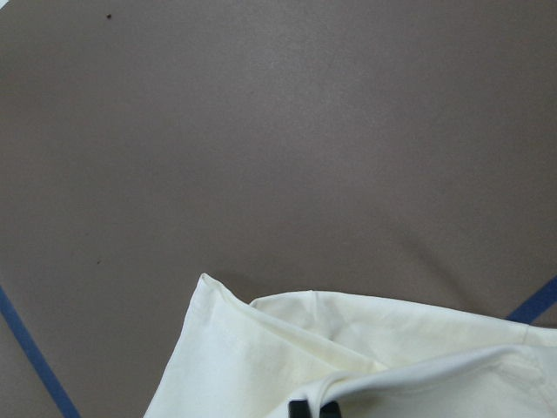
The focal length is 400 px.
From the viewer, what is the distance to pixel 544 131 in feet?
0.733

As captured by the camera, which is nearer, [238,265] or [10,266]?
[238,265]

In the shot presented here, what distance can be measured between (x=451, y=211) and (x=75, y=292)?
0.246 metres

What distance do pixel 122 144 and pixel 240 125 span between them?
0.086m

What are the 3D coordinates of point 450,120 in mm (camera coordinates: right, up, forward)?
(100, 51, 235)

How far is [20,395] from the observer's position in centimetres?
26.9

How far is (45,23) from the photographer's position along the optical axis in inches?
12.03

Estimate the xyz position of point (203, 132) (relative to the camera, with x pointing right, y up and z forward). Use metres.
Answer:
(-0.051, 0.050, 0.267)

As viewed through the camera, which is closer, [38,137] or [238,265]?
[238,265]

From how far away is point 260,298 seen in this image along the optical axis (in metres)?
0.244

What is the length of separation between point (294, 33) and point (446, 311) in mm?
194

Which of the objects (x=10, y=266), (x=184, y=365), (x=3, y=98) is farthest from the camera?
(x=3, y=98)

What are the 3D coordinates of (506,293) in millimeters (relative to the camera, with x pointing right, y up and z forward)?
(122, -46, 217)

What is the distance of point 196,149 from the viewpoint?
267 millimetres

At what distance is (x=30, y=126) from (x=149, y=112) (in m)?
0.096

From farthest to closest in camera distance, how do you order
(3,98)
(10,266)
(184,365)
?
(3,98)
(10,266)
(184,365)

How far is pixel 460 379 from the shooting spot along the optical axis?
0.200 meters

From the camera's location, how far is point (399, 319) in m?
0.223

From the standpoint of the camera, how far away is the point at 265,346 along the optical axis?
0.744 ft

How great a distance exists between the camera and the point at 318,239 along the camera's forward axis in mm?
243

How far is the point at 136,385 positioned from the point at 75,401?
1.78 inches

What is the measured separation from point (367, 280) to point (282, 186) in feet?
0.251
